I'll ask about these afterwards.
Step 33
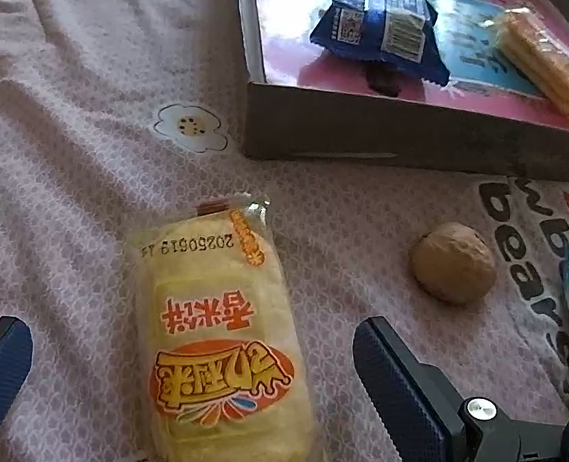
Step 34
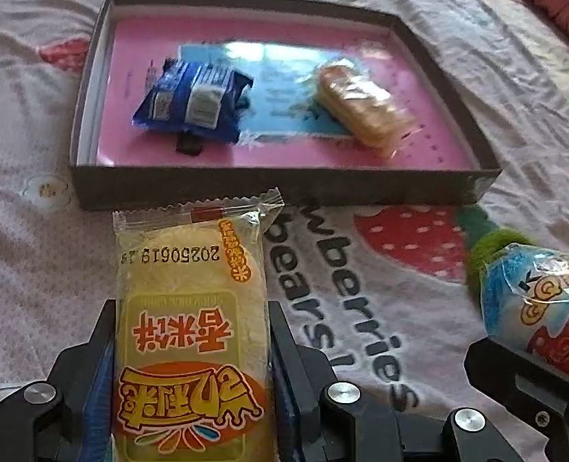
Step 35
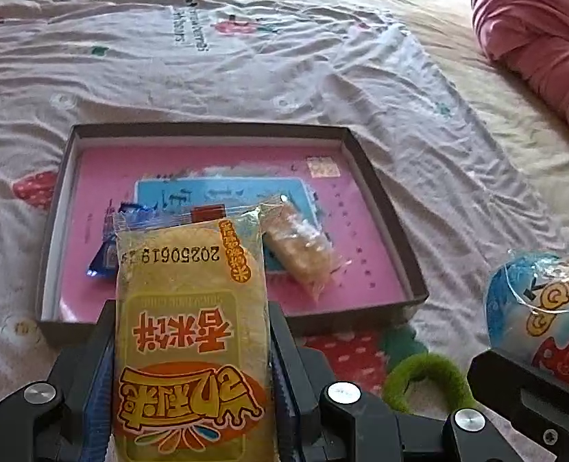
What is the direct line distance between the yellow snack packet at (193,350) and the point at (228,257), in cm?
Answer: around 2.7 cm
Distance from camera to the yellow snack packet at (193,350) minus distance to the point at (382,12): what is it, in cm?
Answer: around -80.1 cm
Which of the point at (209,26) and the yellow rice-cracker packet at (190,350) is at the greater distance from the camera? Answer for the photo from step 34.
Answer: the point at (209,26)
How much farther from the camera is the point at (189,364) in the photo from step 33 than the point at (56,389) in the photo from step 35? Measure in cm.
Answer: 2.4 cm
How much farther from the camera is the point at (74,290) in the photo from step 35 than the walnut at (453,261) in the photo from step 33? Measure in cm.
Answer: 15.8 cm
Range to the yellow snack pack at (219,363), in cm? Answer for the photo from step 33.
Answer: around 10.0 cm
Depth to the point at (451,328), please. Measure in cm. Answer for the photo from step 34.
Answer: around 24.1 cm
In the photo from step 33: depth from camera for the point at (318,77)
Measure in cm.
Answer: around 19.4 cm
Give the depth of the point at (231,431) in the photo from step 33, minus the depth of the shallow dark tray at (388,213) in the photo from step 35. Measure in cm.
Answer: -31.4 cm
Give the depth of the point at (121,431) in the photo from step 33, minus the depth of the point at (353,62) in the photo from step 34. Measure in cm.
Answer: -28.0 cm
